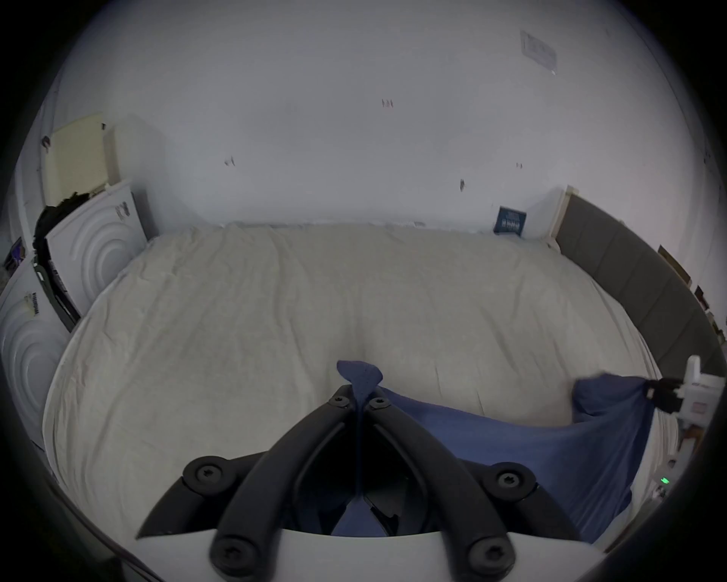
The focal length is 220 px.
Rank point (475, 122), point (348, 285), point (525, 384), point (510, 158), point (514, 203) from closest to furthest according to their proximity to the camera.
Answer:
point (525, 384)
point (348, 285)
point (475, 122)
point (510, 158)
point (514, 203)

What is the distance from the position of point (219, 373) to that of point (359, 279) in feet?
1.168

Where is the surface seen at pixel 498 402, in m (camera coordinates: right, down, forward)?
(0.222, 0.181, 0.280)

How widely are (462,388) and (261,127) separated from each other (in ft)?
3.332

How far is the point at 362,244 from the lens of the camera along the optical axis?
653mm

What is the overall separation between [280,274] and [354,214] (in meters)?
0.486

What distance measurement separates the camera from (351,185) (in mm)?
788

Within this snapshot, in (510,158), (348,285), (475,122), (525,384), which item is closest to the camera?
(525,384)

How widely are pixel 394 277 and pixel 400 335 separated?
6.97 inches

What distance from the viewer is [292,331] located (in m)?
0.373

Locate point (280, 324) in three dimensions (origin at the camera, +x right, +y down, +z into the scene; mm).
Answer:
(-156, 61, 382)

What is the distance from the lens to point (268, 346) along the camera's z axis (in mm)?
343

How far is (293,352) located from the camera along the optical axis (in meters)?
0.339

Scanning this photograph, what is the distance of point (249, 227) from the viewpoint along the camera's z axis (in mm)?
740

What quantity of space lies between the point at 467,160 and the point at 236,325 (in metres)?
0.957

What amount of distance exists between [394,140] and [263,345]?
793mm

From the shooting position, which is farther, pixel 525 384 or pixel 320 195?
pixel 320 195

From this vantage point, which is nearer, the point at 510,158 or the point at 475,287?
the point at 475,287

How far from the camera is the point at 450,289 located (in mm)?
495

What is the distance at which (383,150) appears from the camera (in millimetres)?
700

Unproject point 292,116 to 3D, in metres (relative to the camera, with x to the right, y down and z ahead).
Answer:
(-0.265, -0.653, 0.599)

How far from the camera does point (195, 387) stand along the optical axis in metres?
0.264
